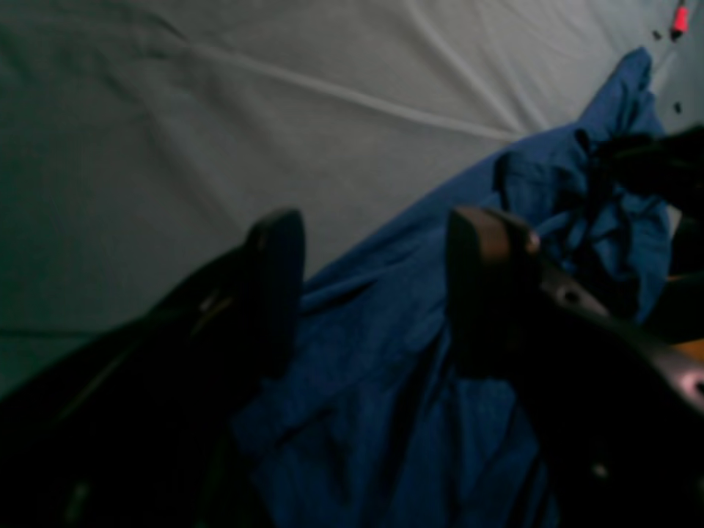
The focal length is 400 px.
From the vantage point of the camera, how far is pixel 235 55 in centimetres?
24.1

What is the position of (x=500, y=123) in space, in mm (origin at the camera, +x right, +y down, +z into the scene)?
(132, -125, 345)

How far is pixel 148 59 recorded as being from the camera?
0.713 feet

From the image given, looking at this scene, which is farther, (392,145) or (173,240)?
(392,145)

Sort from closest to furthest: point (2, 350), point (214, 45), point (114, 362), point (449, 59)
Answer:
1. point (114, 362)
2. point (2, 350)
3. point (214, 45)
4. point (449, 59)

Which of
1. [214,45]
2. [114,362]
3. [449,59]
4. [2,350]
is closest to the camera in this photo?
[114,362]

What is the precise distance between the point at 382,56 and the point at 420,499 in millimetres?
298

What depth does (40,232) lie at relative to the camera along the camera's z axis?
0.183 meters

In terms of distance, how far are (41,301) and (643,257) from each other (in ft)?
1.604

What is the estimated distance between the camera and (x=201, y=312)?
0.077 metres

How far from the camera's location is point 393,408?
234mm

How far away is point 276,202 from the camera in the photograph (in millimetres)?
237

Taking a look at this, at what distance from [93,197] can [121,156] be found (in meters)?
0.024

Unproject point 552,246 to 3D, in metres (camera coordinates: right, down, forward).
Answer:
(0.177, -0.015, 0.338)

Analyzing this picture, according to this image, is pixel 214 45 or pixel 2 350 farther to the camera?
pixel 214 45

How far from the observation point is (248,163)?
23.3 cm

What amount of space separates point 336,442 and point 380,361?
51mm

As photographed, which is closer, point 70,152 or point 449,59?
point 70,152

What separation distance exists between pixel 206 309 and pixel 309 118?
0.205m

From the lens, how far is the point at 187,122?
221 mm

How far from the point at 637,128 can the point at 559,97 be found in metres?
0.137

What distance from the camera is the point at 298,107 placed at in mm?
254

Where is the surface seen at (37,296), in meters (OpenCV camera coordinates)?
(-0.131, 0.014, 0.178)
